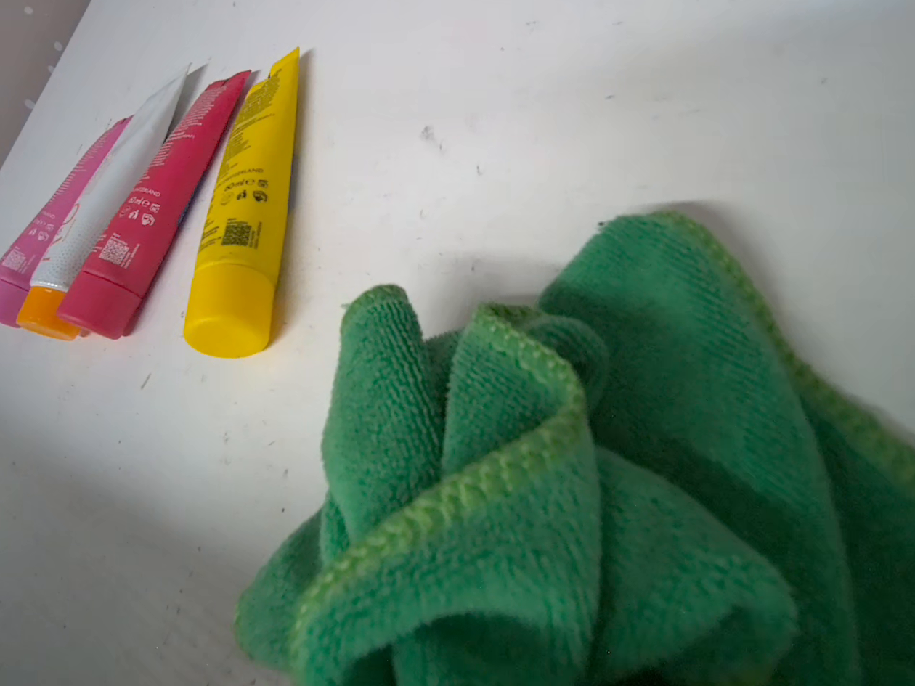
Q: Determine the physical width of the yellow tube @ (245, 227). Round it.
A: It measures about 3 cm.
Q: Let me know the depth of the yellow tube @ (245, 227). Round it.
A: Close to 16 cm.
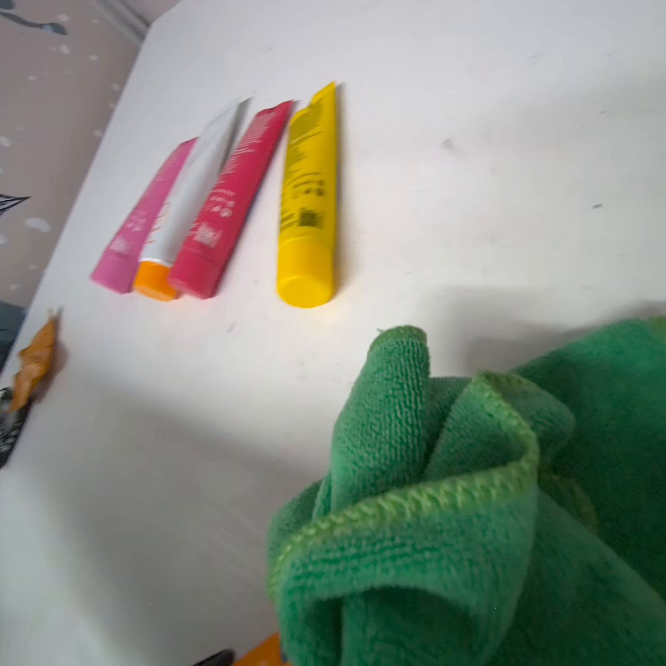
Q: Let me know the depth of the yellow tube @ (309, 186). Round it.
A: Close to 20 cm.
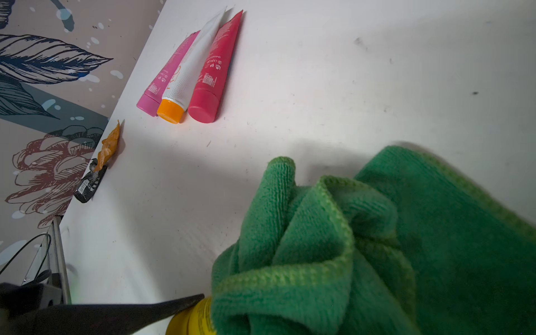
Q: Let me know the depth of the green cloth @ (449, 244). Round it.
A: Close to 7 cm.
